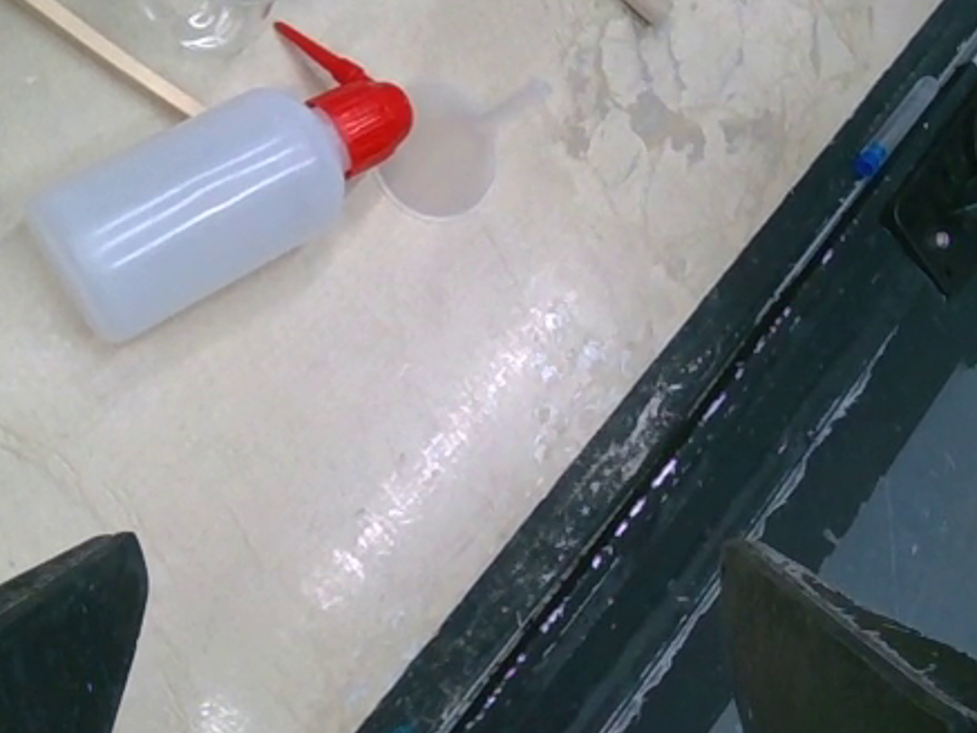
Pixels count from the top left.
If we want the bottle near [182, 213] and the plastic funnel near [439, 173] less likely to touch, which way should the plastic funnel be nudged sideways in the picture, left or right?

right

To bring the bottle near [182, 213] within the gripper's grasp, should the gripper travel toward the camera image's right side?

no

